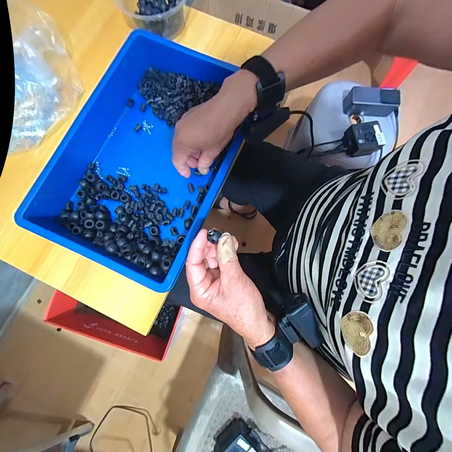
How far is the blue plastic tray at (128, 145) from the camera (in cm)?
34.2
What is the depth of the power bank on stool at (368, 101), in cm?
59.5
